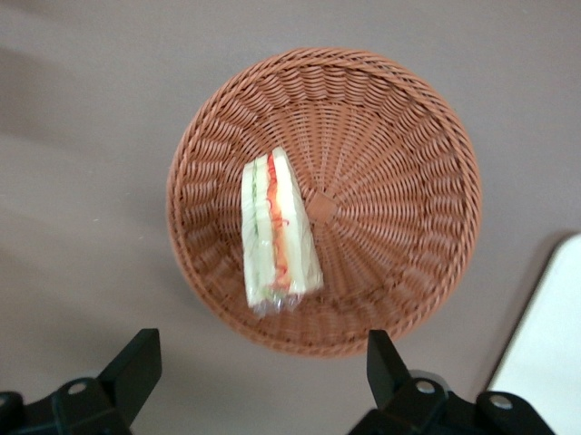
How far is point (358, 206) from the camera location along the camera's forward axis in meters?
0.362

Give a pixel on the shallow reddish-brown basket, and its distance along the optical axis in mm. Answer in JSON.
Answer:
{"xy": [390, 136], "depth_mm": 352}

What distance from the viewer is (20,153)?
1.234 ft

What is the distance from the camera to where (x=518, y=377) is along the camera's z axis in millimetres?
412

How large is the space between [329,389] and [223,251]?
0.210 metres

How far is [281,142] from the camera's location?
1.164ft

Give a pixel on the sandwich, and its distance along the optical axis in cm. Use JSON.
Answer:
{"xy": [275, 231], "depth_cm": 28.8}

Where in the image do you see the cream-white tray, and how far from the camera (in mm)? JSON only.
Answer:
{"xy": [548, 353], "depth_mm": 406}

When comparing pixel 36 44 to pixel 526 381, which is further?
pixel 526 381

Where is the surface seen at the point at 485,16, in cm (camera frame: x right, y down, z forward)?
(19.1, -20.4, 34.7)

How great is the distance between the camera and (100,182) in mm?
381

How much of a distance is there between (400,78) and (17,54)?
0.382 meters

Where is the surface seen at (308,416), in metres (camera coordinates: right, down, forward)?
(0.019, 0.237, 0.427)

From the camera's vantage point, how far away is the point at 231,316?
1.141 feet

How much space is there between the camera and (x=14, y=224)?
1.278ft

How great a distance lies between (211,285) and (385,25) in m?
0.313

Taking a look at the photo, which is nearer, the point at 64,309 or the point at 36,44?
the point at 36,44

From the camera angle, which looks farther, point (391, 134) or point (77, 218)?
point (77, 218)

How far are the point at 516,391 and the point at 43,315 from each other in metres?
0.565

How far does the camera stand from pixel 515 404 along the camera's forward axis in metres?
0.093
